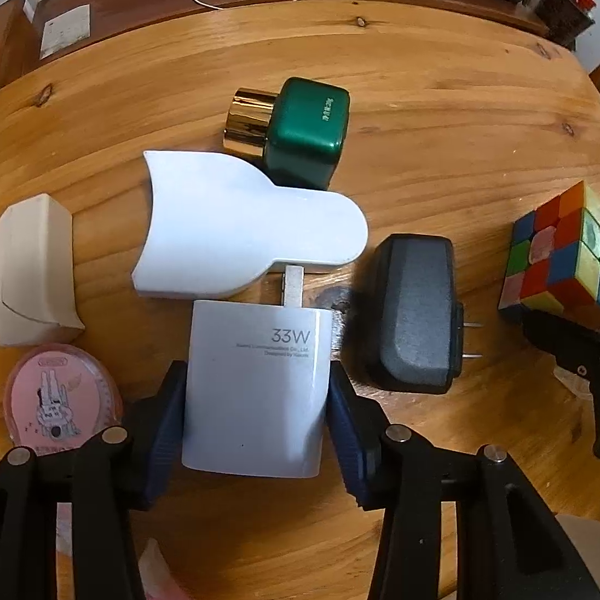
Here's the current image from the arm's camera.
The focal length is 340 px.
Set the gripper width for the white charger at (257, 378): how wide is it? I need it in mm.
Approx. 43 mm.
